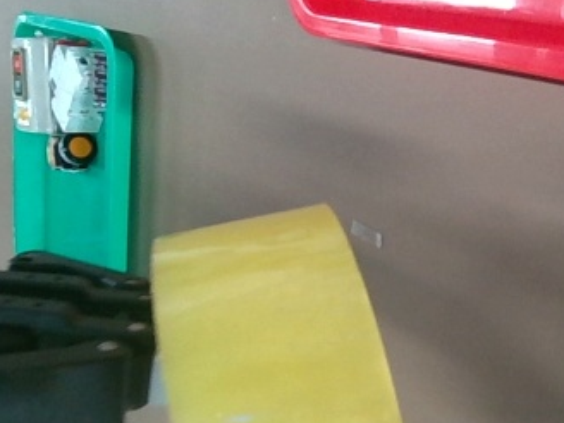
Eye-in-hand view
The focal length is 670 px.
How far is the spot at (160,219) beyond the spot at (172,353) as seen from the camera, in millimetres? about 462 mm
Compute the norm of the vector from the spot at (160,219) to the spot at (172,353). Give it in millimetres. about 471 mm
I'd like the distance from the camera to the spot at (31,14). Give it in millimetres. about 736 mm
